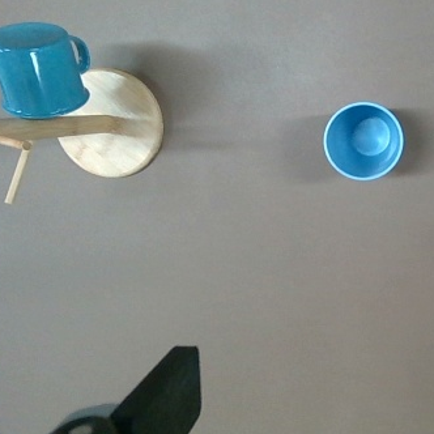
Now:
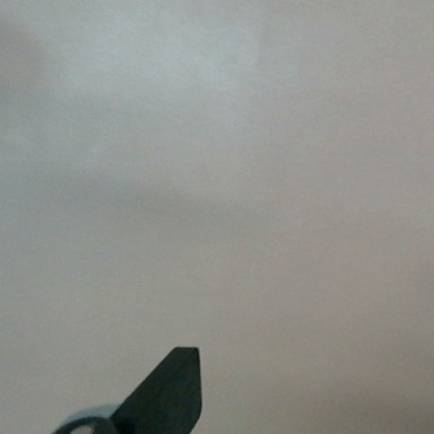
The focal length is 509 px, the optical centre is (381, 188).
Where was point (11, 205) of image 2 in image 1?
[275, 188]
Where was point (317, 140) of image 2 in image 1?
out of view
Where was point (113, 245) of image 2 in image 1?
[362, 197]
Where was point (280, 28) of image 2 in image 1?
out of view
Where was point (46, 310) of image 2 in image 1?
[320, 264]
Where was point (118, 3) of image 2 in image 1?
[325, 4]
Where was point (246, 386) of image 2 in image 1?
out of view
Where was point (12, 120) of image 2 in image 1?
[262, 120]
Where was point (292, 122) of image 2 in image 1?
out of view
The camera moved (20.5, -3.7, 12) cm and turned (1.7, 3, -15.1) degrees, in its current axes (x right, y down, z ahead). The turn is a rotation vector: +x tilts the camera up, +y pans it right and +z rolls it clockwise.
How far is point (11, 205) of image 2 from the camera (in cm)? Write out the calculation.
Match in image 1: (275, 188)
Lens distortion: too large to triangulate
Depth by eye ≈ 49.4 cm
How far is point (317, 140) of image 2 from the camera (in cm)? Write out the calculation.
Match in image 1: out of view, so can't triangulate
Depth by eye ≈ 47.8 cm
